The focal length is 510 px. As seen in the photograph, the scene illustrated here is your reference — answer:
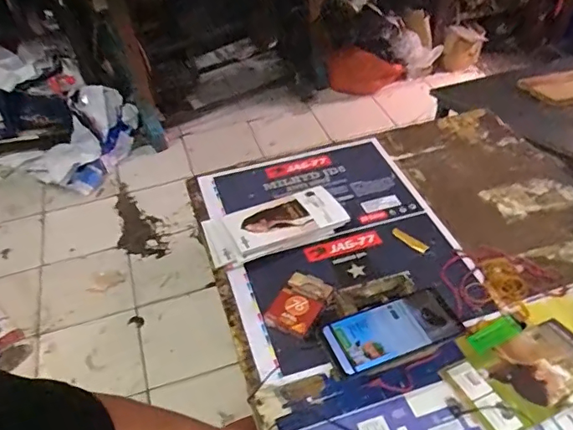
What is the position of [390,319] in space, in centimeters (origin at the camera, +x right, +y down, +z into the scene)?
(12.2, 12.3, 60.2)

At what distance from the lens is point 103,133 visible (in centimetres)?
224.3

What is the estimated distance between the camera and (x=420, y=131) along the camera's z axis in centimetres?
96.3

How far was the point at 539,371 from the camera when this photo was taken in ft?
1.97

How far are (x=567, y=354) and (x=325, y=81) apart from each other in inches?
76.84

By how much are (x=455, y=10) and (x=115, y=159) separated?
1.67 meters

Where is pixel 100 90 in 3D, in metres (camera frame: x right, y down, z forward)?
(-0.803, -0.537, 2.205)

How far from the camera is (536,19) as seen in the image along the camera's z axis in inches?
97.22

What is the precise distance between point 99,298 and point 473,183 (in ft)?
4.25

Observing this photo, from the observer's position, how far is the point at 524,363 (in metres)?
0.61

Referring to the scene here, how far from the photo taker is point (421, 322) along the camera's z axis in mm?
600

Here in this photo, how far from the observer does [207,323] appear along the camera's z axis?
61.52 inches

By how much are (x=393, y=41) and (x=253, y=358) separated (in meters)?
1.96

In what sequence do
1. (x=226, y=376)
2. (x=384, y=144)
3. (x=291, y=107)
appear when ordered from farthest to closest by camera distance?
(x=291, y=107) → (x=226, y=376) → (x=384, y=144)

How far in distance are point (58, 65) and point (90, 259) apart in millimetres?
925

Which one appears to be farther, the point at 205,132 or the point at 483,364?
the point at 205,132

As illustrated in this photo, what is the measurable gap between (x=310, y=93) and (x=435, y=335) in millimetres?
1950

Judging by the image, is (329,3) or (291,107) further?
(291,107)

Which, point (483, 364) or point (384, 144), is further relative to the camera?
point (384, 144)

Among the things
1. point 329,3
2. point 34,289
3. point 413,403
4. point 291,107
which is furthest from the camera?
point 291,107

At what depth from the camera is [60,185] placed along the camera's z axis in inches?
83.81

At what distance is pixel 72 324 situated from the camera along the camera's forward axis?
5.334ft

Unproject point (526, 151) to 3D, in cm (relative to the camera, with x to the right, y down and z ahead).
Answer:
(43.0, -11.3, 93.2)
